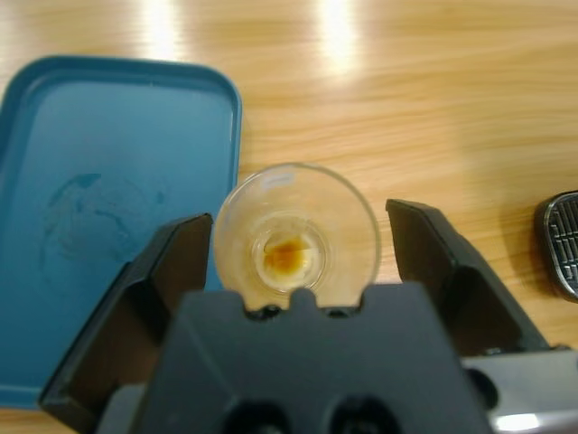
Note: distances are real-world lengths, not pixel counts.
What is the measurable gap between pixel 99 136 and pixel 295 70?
163 mm

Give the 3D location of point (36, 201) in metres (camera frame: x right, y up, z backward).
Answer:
(-0.182, 0.023, -0.185)

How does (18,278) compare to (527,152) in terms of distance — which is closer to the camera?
(18,278)

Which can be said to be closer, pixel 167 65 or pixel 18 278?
pixel 18 278

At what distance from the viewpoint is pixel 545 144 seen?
23.7 centimetres

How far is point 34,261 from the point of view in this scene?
17.7 cm

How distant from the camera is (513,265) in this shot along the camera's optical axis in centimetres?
21.1

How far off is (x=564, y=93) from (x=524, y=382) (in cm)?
34.5

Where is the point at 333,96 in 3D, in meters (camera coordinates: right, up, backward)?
(0.033, 0.116, -0.225)

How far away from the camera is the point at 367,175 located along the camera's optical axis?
0.703 ft

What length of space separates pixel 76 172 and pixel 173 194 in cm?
7.1

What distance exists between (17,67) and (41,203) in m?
0.124

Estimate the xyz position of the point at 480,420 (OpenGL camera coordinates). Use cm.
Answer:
(2.6, -2.6, -3.7)

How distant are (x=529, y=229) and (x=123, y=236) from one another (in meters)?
0.316

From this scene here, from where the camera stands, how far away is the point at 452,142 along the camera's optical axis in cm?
22.8

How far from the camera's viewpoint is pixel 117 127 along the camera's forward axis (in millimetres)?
201

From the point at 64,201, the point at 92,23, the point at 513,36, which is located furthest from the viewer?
the point at 513,36

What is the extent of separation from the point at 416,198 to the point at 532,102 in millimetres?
159

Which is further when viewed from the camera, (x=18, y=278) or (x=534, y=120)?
(x=534, y=120)

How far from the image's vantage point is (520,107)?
24.2 cm

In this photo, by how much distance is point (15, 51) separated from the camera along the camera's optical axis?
206 millimetres

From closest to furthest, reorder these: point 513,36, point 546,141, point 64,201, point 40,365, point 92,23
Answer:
point 40,365, point 64,201, point 92,23, point 546,141, point 513,36

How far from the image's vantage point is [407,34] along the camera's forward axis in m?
0.245
